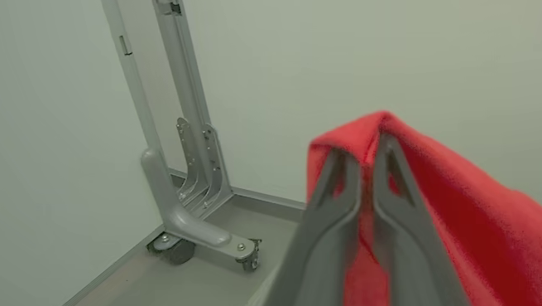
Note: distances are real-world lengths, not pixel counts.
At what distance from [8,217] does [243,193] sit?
1.529ft

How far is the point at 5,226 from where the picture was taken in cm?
65.8

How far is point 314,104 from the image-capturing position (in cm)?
75.5

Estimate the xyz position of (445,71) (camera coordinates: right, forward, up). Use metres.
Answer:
(0.267, 0.580, 0.125)

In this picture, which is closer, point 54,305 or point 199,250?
point 54,305

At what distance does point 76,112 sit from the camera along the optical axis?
0.707m

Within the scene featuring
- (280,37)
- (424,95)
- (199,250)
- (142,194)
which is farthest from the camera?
(199,250)

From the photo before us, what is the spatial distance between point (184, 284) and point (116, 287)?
14.1 centimetres

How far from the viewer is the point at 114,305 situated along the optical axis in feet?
2.889

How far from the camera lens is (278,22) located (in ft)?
2.326

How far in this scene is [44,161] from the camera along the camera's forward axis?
26.89 inches

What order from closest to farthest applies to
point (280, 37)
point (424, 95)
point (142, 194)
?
point (424, 95) < point (280, 37) < point (142, 194)

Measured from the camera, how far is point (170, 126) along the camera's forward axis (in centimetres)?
95.9

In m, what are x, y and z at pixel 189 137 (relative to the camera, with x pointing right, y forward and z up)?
(-0.175, 0.948, 0.037)

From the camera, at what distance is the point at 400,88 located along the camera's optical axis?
0.638 m

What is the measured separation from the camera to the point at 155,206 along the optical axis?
865 mm

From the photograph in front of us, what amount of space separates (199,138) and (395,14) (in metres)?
0.537

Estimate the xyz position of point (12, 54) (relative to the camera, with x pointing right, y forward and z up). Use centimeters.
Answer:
(-35.5, 62.2, 13.9)

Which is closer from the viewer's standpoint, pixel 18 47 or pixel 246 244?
pixel 18 47

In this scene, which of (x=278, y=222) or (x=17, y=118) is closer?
(x=17, y=118)

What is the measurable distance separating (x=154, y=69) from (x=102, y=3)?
0.187m

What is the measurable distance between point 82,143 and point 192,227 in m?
0.269

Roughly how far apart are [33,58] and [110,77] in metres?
0.122
